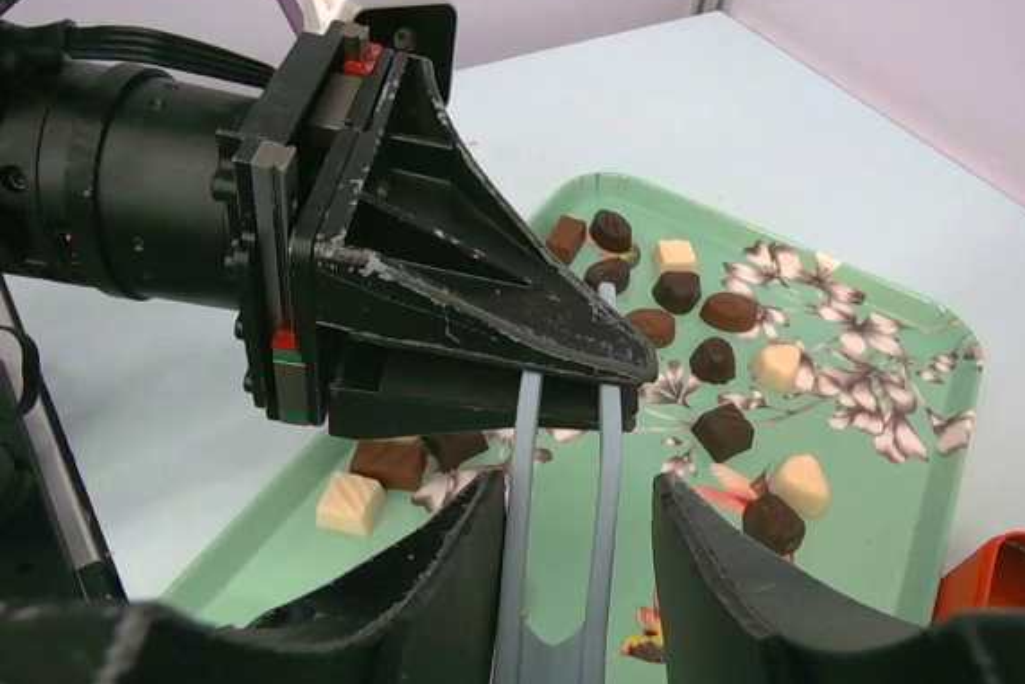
### What does the chocolate seen at (724, 431) measure across? Measure in cm.
Roughly 2.8 cm.

### hey which is further back, the tray seen at (884, 413) or the orange box
The tray.

### How much distance lies between the orange box seen at (1018, 571) and the tray seen at (884, 413), point to point? Measure in cm.
Roughly 12.5 cm.

